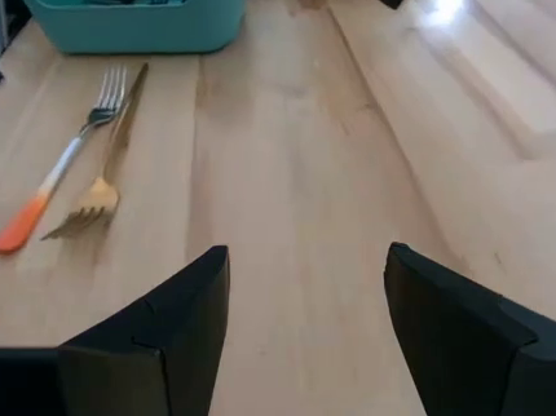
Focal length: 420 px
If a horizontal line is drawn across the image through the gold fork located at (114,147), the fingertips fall below it.
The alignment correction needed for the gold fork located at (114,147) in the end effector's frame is 12.2 cm to the left and 2.1 cm down.
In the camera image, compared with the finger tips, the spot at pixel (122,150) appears higher.
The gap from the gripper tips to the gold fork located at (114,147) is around 22.5 cm.
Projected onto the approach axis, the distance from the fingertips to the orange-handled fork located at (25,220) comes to 12.7 cm.
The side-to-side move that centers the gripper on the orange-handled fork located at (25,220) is 15.6 cm to the left.
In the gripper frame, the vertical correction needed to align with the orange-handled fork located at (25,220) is 4.8 cm down.
